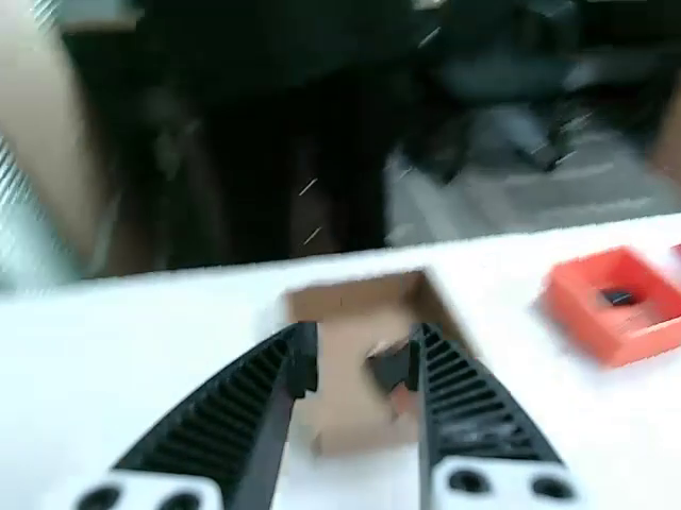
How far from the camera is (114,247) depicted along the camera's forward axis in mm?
1326

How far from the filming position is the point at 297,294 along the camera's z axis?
451 mm

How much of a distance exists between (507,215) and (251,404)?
5.264 feet

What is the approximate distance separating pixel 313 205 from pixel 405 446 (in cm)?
103.1

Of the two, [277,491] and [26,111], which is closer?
[277,491]

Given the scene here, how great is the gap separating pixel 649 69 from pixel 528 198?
0.995 meters

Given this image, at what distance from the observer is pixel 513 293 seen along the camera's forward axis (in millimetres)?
504

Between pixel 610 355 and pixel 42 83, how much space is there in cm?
122.1

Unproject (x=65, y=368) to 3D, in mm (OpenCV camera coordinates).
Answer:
(-250, 104, 438)

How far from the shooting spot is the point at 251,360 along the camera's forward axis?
111 millimetres

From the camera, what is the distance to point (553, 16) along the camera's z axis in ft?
5.226

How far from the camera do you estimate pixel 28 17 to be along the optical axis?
106.4 centimetres

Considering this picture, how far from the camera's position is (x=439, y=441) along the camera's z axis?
0.077m

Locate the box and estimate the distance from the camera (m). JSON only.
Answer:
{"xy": [346, 319], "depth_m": 0.477}

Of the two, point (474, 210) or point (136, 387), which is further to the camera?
point (474, 210)

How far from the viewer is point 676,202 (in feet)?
5.381

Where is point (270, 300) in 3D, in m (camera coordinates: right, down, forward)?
(-0.072, 0.048, 0.498)
